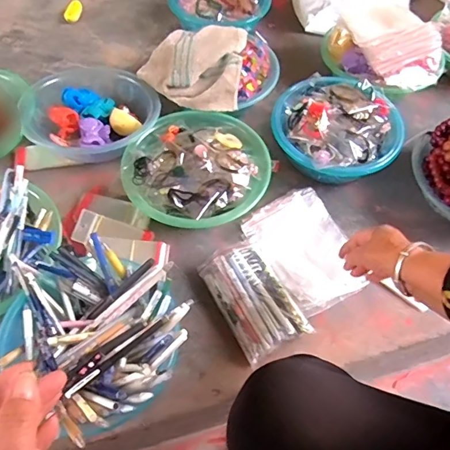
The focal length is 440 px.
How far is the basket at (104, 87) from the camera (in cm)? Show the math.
Endpoints: (18, 108), (161, 108)
Real size ≈ 26.4 cm
Size in the image = 161 - 18 = 143 px
Depth = focal length × real size / size in the image = 440 × 26.4 / 143 = 81.2 cm
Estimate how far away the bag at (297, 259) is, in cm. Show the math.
Endpoints: (272, 202), (340, 301)
Real size ≈ 19.2 cm
Size in the image = √((340 - 272)² + (301 - 202)²) = 120 px
Depth = focal length × real size / size in the image = 440 × 19.2 / 120 = 70.4 cm
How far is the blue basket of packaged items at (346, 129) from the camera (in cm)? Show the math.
Endpoints: (271, 128), (405, 129)
Real size ≈ 24.1 cm
Size in the image = √((405 - 271)² + (129 - 128)²) = 134 px
Depth = focal length × real size / size in the image = 440 × 24.1 / 134 = 79.1 cm
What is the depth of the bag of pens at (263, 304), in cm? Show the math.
Endpoints: (218, 250), (275, 348)
Real size ≈ 16.5 cm
Size in the image = √((275 - 218)² + (348 - 250)²) = 113 px
Depth = focal length × real size / size in the image = 440 × 16.5 / 113 = 64.2 cm
